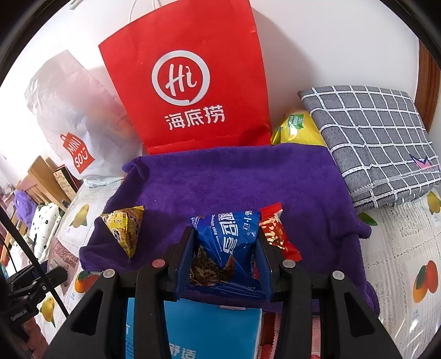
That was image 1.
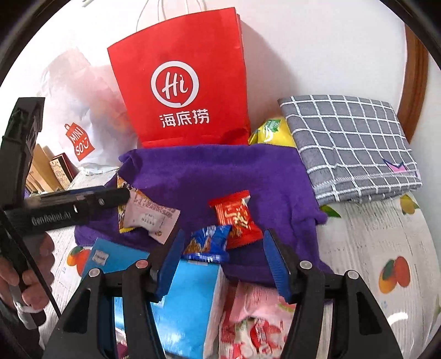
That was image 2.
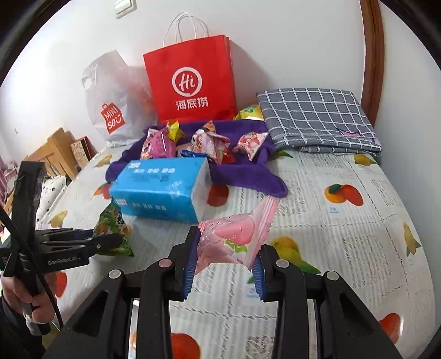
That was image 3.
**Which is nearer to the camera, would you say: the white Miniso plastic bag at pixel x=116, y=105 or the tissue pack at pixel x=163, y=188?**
tissue pack

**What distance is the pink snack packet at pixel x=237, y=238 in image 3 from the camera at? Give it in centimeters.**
10.1

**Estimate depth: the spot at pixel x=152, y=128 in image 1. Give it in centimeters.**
25.7

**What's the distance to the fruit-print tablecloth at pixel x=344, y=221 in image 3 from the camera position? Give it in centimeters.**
20.5

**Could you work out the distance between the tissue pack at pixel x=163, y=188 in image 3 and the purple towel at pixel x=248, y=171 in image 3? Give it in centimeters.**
12.9

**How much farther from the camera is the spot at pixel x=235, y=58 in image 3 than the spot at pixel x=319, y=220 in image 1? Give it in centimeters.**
22.6

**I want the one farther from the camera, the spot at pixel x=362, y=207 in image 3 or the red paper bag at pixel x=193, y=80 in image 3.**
red paper bag at pixel x=193, y=80 in image 3

